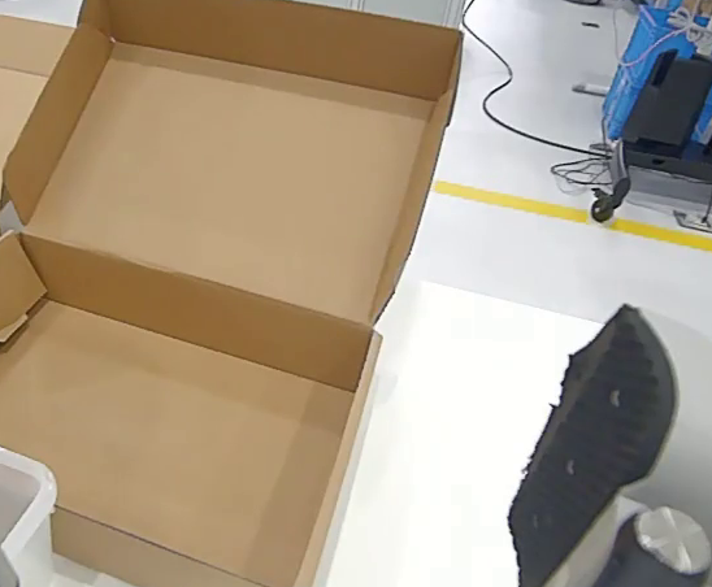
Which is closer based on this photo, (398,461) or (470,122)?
(398,461)

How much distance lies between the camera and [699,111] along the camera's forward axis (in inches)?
80.72

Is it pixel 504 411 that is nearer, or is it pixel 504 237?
pixel 504 411

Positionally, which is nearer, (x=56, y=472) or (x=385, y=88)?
(x=56, y=472)

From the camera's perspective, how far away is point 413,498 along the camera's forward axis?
0.442 metres

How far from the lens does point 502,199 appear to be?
6.766 feet

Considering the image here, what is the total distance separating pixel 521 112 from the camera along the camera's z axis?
271.7 cm

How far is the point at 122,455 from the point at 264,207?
216 mm

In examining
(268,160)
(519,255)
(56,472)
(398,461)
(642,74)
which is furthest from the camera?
(642,74)

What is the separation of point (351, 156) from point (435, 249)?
1.301 metres

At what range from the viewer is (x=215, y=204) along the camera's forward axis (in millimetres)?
490

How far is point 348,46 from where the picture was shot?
1.649 ft

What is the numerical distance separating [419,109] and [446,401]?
23.9 cm

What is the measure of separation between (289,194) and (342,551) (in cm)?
26.6

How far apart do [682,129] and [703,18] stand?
0.518 m

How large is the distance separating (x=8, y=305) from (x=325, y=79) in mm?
324

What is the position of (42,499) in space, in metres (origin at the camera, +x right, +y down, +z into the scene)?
(-0.158, 0.104, 0.292)

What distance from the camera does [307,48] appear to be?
20.08 inches

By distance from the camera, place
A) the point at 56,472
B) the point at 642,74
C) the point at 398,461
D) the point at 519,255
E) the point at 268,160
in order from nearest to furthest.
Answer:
the point at 56,472
the point at 398,461
the point at 268,160
the point at 519,255
the point at 642,74

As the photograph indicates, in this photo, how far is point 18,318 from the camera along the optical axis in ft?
1.584

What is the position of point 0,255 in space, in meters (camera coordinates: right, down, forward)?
(-0.290, -0.031, 0.470)

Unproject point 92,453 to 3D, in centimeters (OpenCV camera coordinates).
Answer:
(-18.6, 11.3, 41.6)

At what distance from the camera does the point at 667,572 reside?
77 mm
